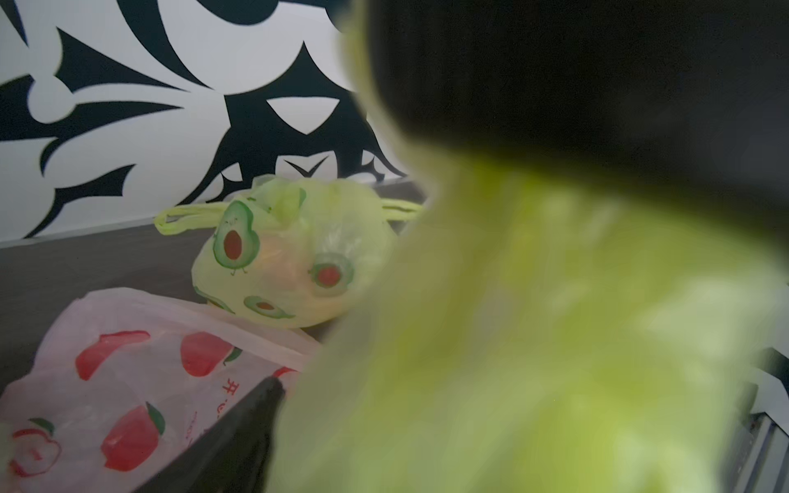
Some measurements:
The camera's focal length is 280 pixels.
**Question:** In this image, how far are the gripper's fingertips from the bag seen at (291, 257) (mm)? Just the number.
**Answer:** 210

